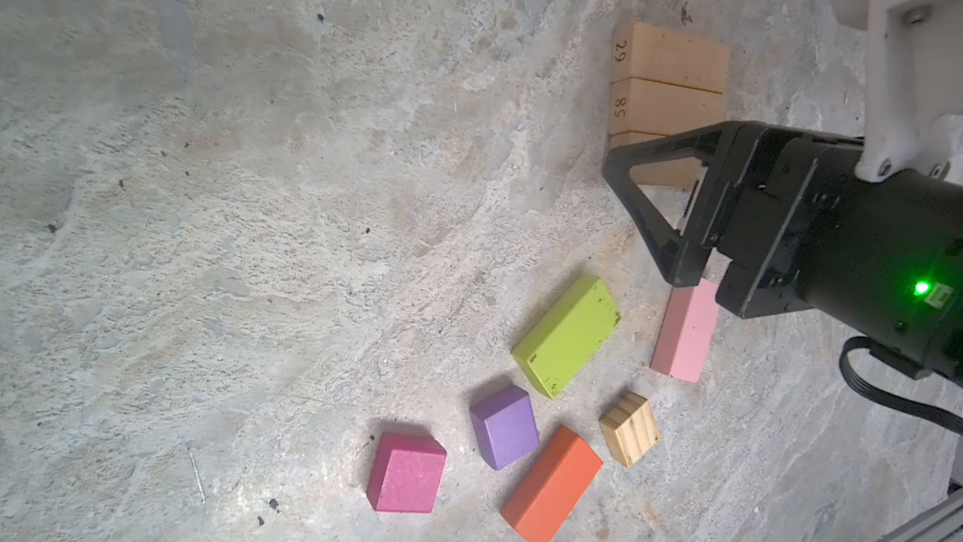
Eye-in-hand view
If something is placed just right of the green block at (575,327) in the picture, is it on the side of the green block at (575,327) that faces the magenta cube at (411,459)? No.
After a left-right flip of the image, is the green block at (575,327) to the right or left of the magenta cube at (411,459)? Left.
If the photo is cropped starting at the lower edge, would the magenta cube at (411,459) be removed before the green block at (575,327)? Yes.
